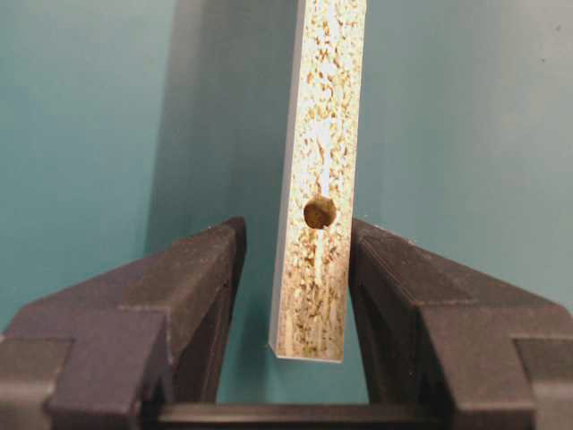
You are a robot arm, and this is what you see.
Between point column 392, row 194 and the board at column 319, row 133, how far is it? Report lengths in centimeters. 4.6
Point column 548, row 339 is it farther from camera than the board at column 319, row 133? no
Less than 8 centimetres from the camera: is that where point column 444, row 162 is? no
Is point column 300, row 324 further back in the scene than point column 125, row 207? no
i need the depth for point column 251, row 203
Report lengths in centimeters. 16.8
